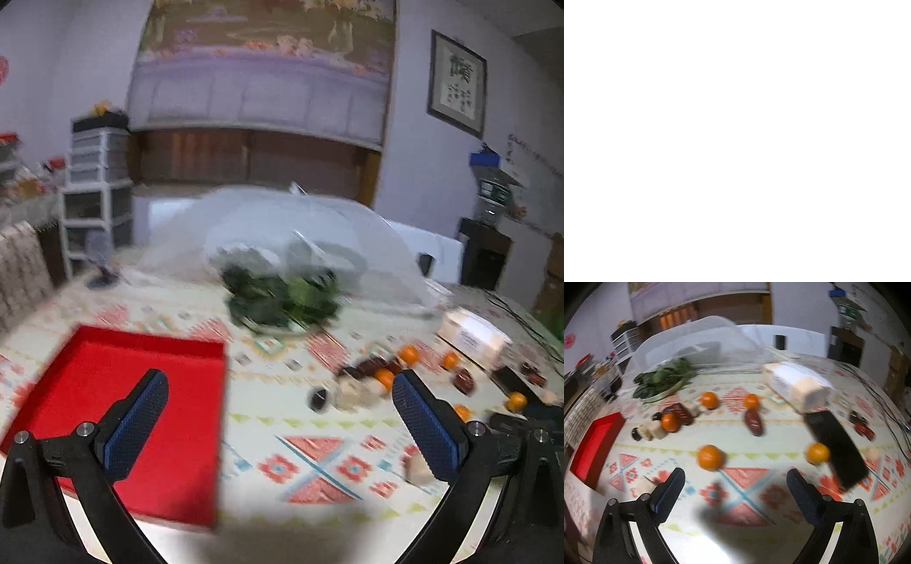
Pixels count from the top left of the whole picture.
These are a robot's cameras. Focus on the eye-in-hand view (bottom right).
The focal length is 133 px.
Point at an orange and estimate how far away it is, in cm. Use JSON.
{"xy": [708, 457], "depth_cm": 16.7}
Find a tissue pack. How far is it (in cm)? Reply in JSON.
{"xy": [798, 386], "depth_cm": 21.1}
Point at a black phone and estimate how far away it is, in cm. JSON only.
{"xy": [837, 442], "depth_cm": 17.3}
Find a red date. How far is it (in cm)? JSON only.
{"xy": [753, 420], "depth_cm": 20.7}
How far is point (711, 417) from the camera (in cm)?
25.9
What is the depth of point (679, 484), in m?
0.094
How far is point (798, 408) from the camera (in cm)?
22.8
